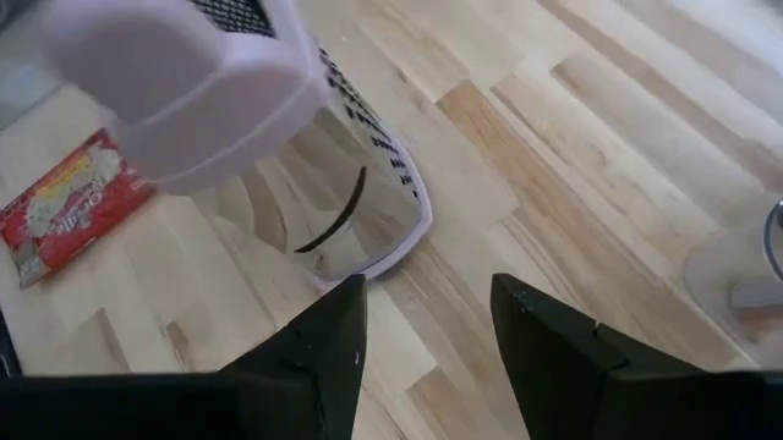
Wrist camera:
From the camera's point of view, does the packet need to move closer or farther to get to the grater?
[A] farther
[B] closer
[B] closer
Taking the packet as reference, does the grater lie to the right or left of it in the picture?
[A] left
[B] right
[B] right
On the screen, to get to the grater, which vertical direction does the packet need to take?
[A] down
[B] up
[B] up
